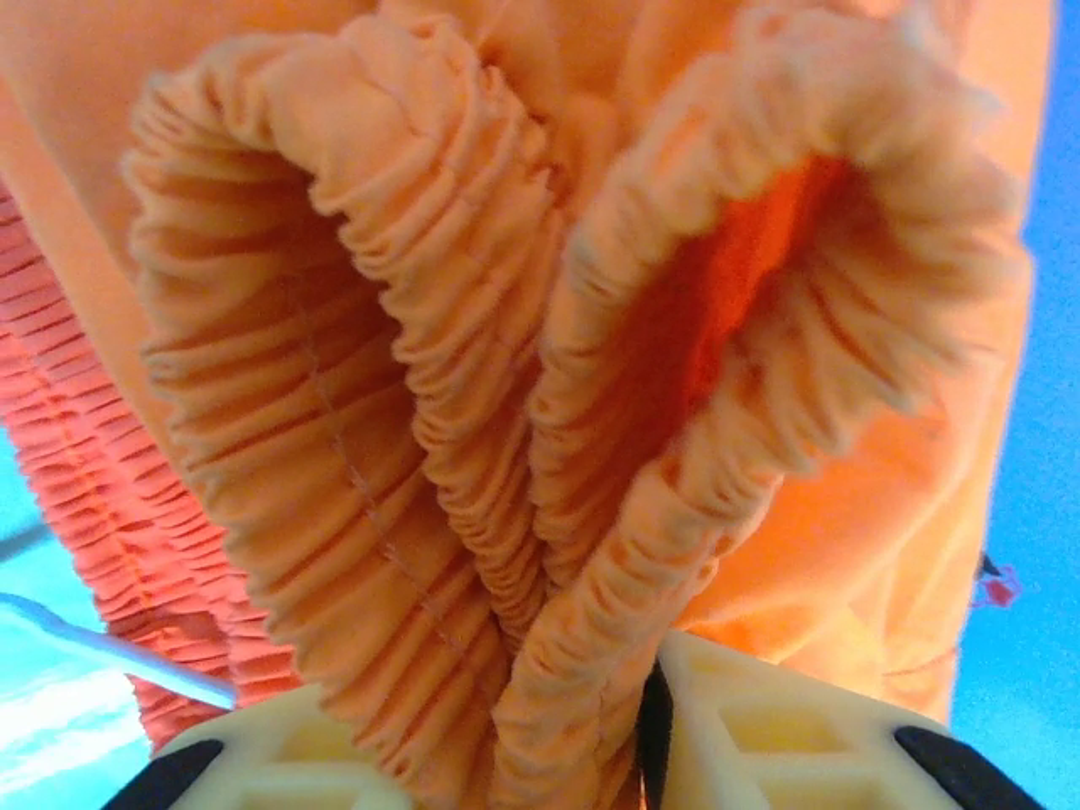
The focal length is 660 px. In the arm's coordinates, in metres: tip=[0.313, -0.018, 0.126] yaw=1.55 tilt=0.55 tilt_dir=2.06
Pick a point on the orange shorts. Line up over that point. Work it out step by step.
Orange shorts: at (508, 424)
Going straight down, the gripper lands at: (557, 663)
Gap right in the image ≈ -0.012 m
Gap up in the image ≈ 0.039 m
Image right, in the arm's axes = (cos(yaw), sin(yaw)) = (cos(1.55), sin(1.55)) = (0.021, 1.000)
Image up, in the arm's axes = (-sin(yaw), cos(yaw)) = (-1.000, 0.021)
Move = gap right × image right + gap up × image up = -0.012 × (0.021, 1.000) + 0.039 × (-1.000, 0.021) = (-0.039, -0.011) m
New position = tip + move = (0.313, -0.018) + (-0.039, -0.011) = (0.274, -0.029) m
Distance to move = √((-0.039)² + (-0.011)²) = 0.041 m
Lined up before moving (within 0.02 m)? 0.041 ≥ 0.02, so no
